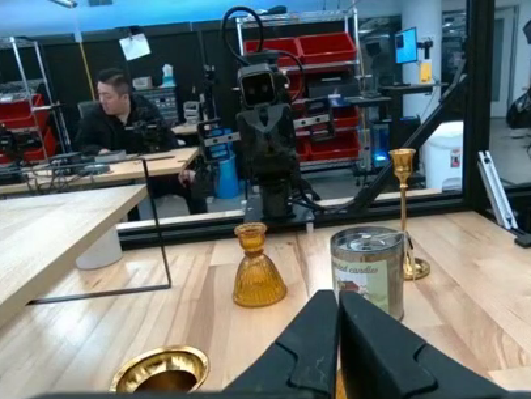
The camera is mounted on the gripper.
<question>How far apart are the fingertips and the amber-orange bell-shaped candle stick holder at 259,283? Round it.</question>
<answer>0.41 meters</answer>
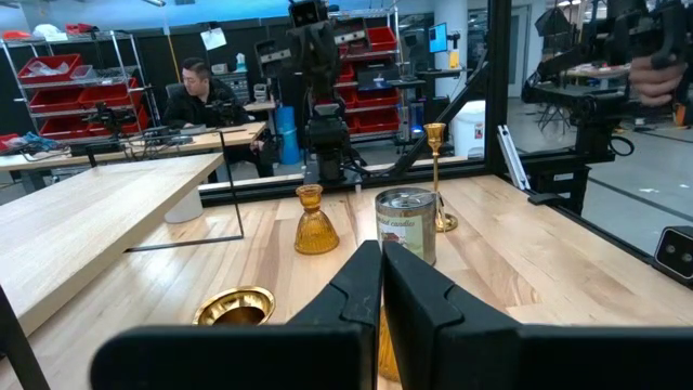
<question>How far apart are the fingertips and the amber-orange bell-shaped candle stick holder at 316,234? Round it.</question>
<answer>0.41 meters</answer>
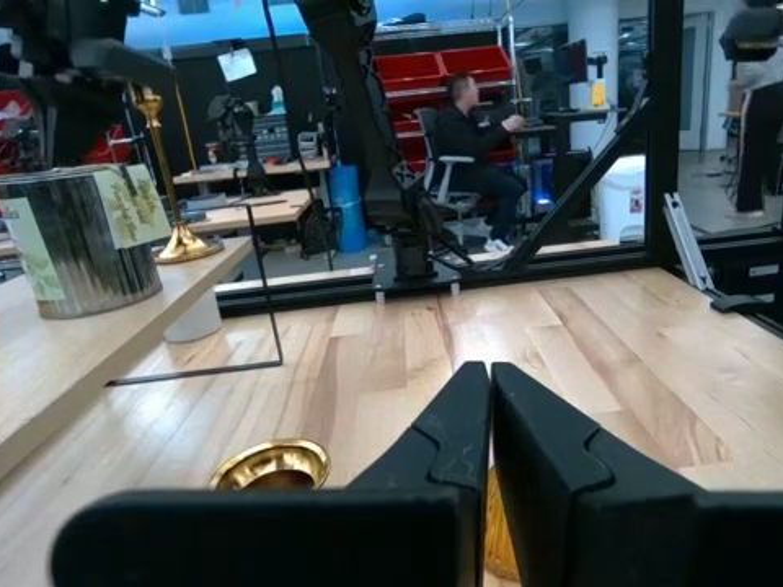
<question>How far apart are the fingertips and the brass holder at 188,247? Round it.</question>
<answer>0.44 meters</answer>
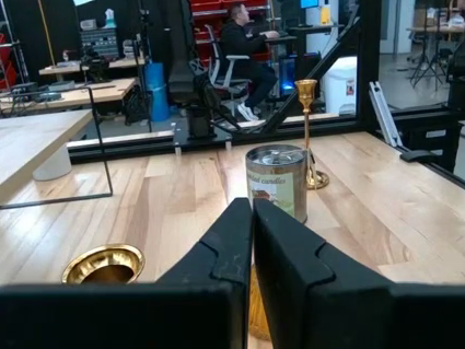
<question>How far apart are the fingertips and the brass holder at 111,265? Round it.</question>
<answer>0.29 meters</answer>
